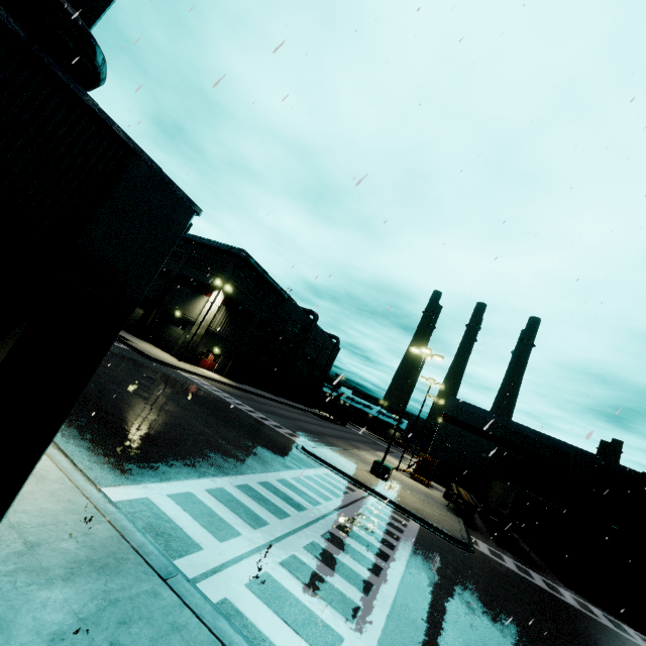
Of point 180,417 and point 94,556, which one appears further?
point 180,417

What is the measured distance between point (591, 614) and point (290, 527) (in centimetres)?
1781

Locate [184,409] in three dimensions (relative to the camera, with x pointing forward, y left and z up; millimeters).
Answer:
(16688, 7170, -4459)

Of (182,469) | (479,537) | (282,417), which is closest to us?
(182,469)

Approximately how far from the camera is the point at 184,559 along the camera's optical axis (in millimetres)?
5844

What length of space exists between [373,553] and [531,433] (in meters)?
37.2

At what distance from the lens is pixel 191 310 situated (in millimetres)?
38531

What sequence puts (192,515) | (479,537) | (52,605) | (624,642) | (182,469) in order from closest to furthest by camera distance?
(52,605)
(192,515)
(182,469)
(624,642)
(479,537)

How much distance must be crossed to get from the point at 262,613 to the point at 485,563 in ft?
48.7

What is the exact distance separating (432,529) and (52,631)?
1757 centimetres

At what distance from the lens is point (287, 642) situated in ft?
16.8

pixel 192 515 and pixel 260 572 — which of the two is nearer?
pixel 260 572

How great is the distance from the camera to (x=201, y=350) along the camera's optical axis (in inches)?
1513

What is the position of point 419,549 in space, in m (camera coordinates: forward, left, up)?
(12.82, -3.83, -8.99)

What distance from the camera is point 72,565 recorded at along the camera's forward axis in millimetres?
4289

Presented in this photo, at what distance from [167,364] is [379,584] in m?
26.0

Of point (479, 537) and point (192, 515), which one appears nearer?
point (192, 515)

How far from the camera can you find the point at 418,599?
870 centimetres

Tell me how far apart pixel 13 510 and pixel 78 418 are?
216 inches

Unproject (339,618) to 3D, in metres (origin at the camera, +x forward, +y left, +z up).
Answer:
(6.34, -0.33, -5.80)

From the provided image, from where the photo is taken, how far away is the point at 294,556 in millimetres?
7766

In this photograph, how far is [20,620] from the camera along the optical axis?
133 inches

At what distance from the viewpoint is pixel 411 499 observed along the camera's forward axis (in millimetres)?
21250
